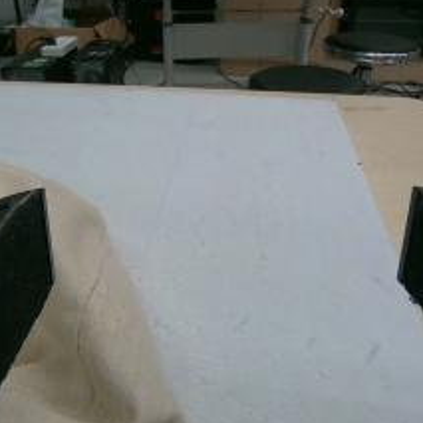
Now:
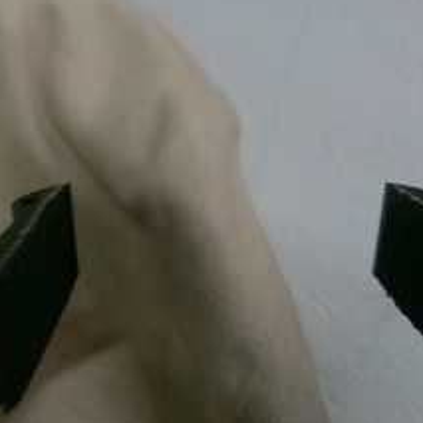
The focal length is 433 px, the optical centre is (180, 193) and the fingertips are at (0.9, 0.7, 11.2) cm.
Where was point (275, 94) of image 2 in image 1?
[154, 210]
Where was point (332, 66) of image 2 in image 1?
[197, 183]
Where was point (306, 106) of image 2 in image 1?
[178, 211]
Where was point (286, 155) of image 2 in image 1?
[164, 243]
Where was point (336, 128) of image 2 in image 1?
[201, 218]
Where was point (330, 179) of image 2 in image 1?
[197, 249]
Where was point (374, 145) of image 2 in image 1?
[230, 221]
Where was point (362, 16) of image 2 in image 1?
[218, 149]
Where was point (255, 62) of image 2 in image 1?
[139, 195]
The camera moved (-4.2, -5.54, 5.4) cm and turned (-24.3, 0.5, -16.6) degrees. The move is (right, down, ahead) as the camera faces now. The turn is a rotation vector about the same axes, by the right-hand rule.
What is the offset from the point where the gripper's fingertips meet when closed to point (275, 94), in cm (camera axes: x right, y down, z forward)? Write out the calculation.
Same point in image 1: (154, 210)
Lens distortion: small
Without the rotation = (154, 210) rotated by (24.3, -0.5, 16.6) degrees = (172, 11)
Parallax in x = 172 - 275 = -103 px
Pixels from centre = 172 - 180 = -8 px
Depth = (focal length * move right - pixels from centre * move ahead) / parallax = (433 * (-4.2) - (-8) * 5.4) / (-103) = (-1818.6 - (-43.2)) / (-103) = -1775.4 / (-103) = 17.2 cm
Right of the camera = (x - centre x) * depth / focal length = (275 - 180) * 17.2 / 433 = 3.8 cm
Down from the camera = (y - centre y) * depth / focal length = (94 - 193) * 17.2 / 433 = -3.9 cm
From the fingertips = (right, down, depth) - fingertips = (3.8, -3.9, 17.2) - (0.9, 0.7, 11.2) = (2.9, -4.6, 6.0) cm
Between the fingers? no
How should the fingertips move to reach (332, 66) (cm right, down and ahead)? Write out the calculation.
Same point in image 1: (197, 183)
Lens distortion: small
Without the rotation = (197, 183) rotated by (24.3, -0.5, 16.6) degrees = (226, -6)
Parallax in x = 226 - 332 = -106 px
Pixels from centre = 226 - 180 = 46 px
Depth = (focal length * move right - pixels from centre * move ahead) / parallax = (433 * (-4.2) - 46 * 5.4) / (-106) = (-1818.6 - 248.4) / (-106) = -2067 / (-106) = 19.5 cm
Right of the camera = (x - centre x) * depth / focal length = (332 - 180) * 19.5 / 433 = 6.8 cm
Down from the camera = (y - centre y) * depth / focal length = (66 - 193) * 19.5 / 433 = -5.7 cm
From the fingertips = (right, down, depth) - fingertips = (6.8, -5.7, 19.5) - (0.9, 0.7, 11.2) = (5.9, -6.4, 8.3) cm
Between the fingers? no
